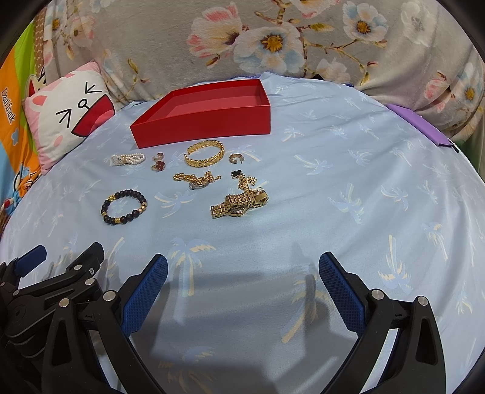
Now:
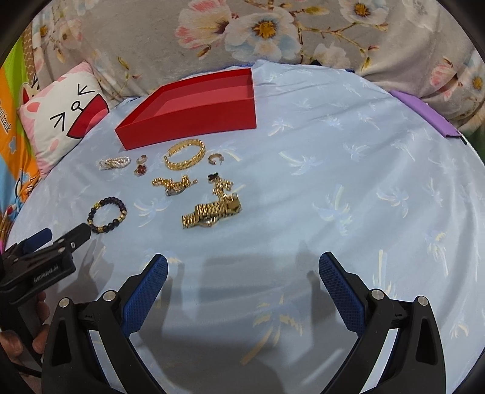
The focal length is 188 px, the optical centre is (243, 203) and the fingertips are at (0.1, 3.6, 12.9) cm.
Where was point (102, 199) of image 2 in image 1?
[117, 192]
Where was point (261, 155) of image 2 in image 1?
[278, 157]
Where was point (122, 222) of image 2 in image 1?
[142, 214]
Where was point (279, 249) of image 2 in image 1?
[306, 235]
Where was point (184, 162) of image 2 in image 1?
[206, 160]
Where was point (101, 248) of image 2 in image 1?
[118, 239]
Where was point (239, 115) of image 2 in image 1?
[254, 121]
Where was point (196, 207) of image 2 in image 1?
[226, 198]
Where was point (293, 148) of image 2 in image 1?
[306, 153]
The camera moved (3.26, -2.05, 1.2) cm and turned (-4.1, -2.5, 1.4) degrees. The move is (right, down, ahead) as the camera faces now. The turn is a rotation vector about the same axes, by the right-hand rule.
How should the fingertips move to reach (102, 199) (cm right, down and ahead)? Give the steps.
In image 1: (117, 192)
Lens distortion: too large to triangulate
Depth by eye ≈ 19.9 cm
Right of the camera ≈ -19.0 cm
Down from the camera ≈ -0.6 cm
From the fingertips = (right, down, depth) − fingertips = (-19.0, -0.6, 19.9) − (0.1, 3.6, 12.9) = (-19.1, -4.2, 7.0) cm
Would the fingertips close on that exact spot? no
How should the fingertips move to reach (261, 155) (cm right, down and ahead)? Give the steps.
In image 1: (278, 157)
Lens distortion: small
With the camera's turn undone = (278, 157) rotated by (4.1, 2.5, -1.4) degrees = (286, 141)
Disparity in x = 286 − 261 = 25 px
Pixels from centre = 286 − 243 = 43 px
Depth = (focal length × move right − pixels from centre × move ahead) ÷ disparity = (188 × 3.26 − 43 × 1.2) ÷ 25 = (612.88 − 51.6) ÷ 25 = 561.28 ÷ 25 = 22.5 cm
Right of the camera ≈ 2.2 cm
Down from the camera ≈ -5.9 cm
From the fingertips = (right, down, depth) − fingertips = (2.2, -5.9, 22.5) − (0.1, 3.6, 12.9) = (2.1, -9.5, 9.6) cm
Would the fingertips close on that exact spot? no
